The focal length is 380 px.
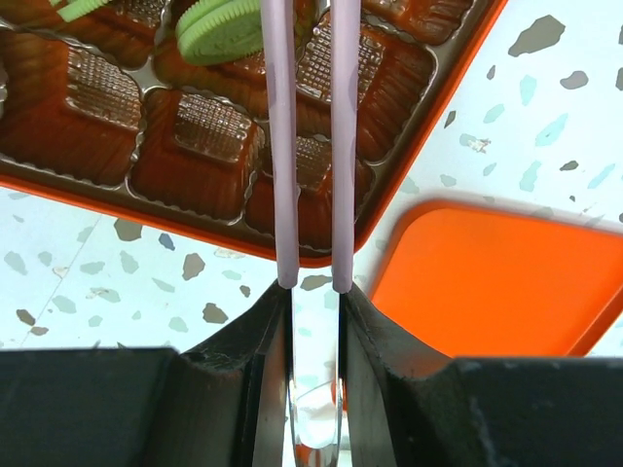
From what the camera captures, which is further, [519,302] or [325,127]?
[519,302]

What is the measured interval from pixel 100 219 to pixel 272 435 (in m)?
0.16

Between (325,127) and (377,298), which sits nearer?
(325,127)

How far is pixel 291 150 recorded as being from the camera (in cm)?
9.5

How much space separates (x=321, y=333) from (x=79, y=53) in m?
0.21

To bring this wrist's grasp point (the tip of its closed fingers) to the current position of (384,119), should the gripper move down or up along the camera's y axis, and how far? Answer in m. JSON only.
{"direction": "up", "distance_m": 0.065}

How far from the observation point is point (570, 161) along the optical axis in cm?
21.1

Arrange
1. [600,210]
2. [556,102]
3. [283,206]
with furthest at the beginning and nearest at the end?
[600,210] > [556,102] > [283,206]

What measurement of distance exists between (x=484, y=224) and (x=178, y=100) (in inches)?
6.97

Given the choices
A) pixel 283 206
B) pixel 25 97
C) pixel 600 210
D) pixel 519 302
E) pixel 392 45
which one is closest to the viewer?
pixel 283 206

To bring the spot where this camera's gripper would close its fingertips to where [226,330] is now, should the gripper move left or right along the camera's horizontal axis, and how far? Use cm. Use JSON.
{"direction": "left", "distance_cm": 2.1}

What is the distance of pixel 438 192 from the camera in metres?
0.21

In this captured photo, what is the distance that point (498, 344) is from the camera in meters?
0.29

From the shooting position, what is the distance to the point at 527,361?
0.03 meters

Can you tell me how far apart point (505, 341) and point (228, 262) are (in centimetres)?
21.6

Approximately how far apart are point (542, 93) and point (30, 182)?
22.2 cm

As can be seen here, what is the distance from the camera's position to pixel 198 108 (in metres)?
0.17

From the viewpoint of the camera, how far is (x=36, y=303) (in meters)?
0.23

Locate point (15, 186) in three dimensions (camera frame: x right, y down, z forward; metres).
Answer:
(-0.100, -0.018, 0.125)

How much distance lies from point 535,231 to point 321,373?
179 millimetres

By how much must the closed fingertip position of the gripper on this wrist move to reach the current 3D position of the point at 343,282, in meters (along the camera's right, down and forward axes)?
(0.008, -0.005, -0.038)

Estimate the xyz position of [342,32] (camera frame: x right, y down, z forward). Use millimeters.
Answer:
(5, -45, 82)

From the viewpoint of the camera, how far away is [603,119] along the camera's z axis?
0.20m

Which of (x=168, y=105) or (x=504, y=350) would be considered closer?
(x=168, y=105)

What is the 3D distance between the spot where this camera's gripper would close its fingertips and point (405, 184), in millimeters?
90

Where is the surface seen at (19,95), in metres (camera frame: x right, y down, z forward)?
(-0.104, -0.050, 0.132)

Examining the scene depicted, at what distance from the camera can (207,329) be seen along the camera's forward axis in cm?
25.3
